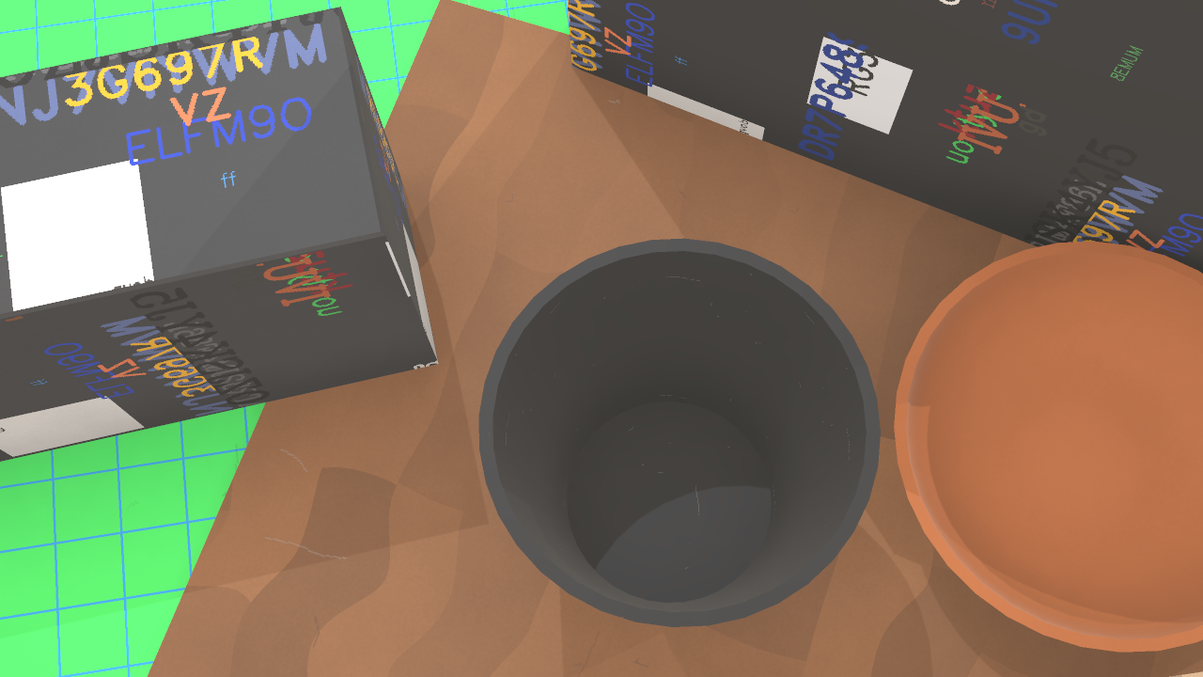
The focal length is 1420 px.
Does the cup at x=679, y=432 sit beyond the 0.2 m mark from the camera? Write 1 for yes and 0 for no.
1
please estimate depth for the surface at x=638, y=663
I need it in m.
0.363 m
What depth would a depth sensor at the camera report for the surface at x=711, y=349 (m)?
0.351 m
Guess how far the bowl at x=1066, y=442 is from the lens. I need it in m.
0.376 m
how far apart the bowl at x=1066, y=442 and the surface at x=638, y=663
I need it in m.
0.127 m
how far is it the surface at x=711, y=349 to the cup at x=679, y=432
I need it in m.
0.036 m
please estimate depth for the surface at x=170, y=109
I need it in m.
0.314 m
What's the depth to the surface at x=337, y=609 (m)?
0.369 m
